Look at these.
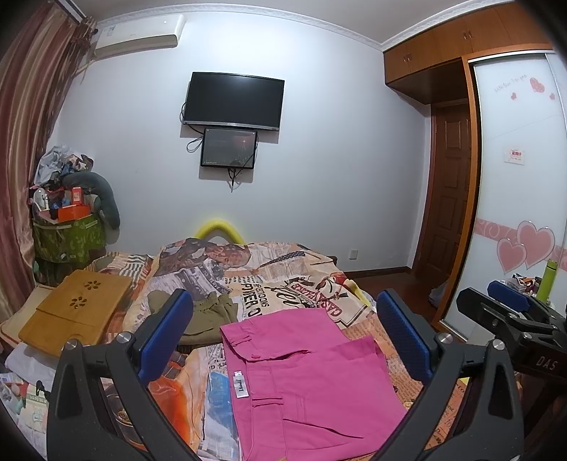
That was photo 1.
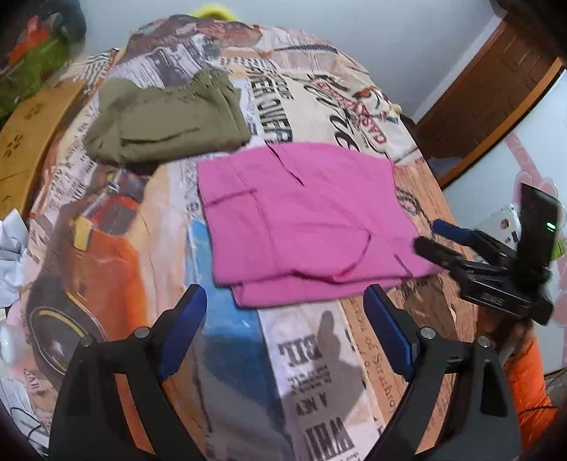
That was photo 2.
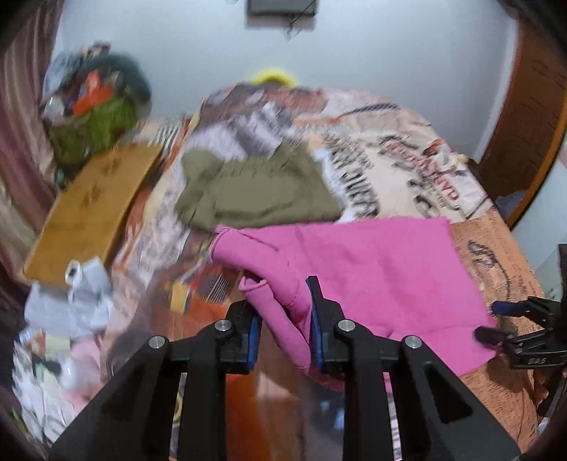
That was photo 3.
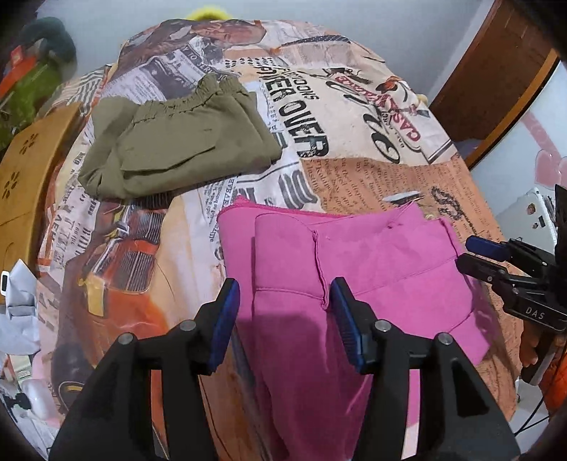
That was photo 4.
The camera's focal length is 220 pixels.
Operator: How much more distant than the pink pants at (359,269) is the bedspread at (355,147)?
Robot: 125 mm.
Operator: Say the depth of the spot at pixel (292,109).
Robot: 288 mm.
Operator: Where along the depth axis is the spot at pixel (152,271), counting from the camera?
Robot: 199 mm.
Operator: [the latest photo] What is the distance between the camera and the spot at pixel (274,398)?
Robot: 86 mm.
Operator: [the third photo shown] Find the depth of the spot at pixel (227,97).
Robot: 596 mm.
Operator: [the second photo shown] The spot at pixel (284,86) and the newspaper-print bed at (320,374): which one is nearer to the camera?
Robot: The newspaper-print bed at (320,374).
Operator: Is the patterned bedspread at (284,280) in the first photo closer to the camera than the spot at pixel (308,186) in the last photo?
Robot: No.
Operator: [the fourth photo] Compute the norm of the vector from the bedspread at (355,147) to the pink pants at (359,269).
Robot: 189 mm.
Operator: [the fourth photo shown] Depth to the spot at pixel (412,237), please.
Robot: 162 mm.
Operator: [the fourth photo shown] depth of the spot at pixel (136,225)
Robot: 223 mm.
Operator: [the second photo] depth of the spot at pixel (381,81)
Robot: 1481 mm.
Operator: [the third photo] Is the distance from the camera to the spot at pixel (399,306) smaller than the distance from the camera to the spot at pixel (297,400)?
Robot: No.
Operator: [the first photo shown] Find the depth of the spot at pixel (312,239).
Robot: 1943 mm.
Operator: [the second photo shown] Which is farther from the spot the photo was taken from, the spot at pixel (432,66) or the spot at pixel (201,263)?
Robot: The spot at pixel (432,66).
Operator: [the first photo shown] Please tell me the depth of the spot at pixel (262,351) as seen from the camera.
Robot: 406 mm.
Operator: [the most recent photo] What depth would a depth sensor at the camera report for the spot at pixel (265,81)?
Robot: 323 mm.
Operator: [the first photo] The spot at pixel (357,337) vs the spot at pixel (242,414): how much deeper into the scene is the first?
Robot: 307 mm.
